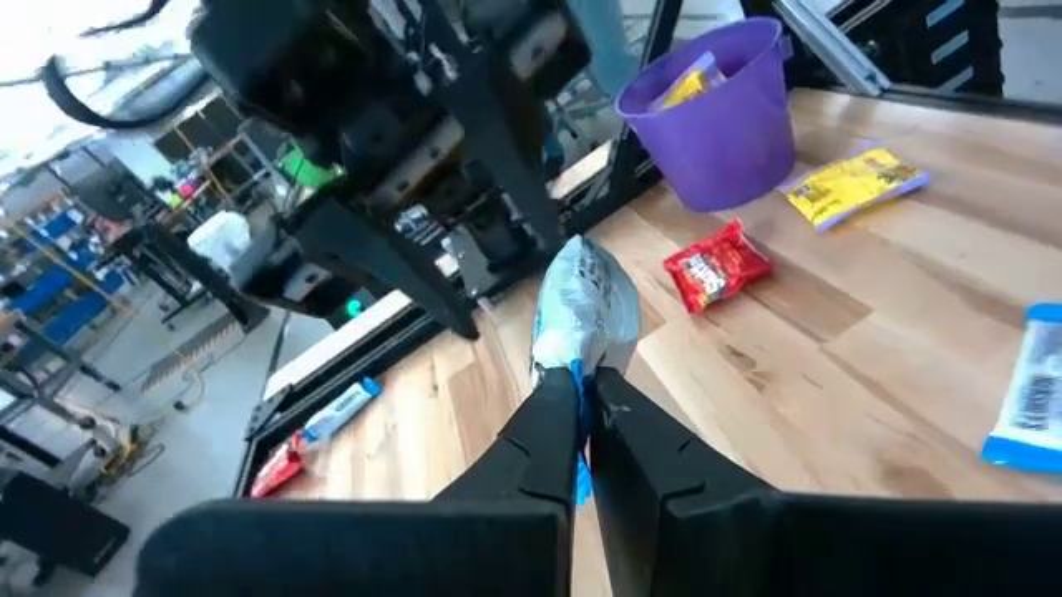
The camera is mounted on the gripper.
If the slim blue-and-white candy bar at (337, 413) were turned to face the yellow candy packet at (860, 181), would it be facing to the left or right in the photo?
right
Which way, right or left in the camera's view, would the yellow candy packet at (860, 181) move if kicked on the side turned toward the slim blue-and-white candy bar?
right
Counting pixel rows from the top of the image, which of the slim blue-and-white candy bar or the yellow candy packet at (860, 181) has the higher row index?
the slim blue-and-white candy bar
To slide the small red candy packet at (720, 262) away from the centre of the photo, which side of it should I push, right or left?
left
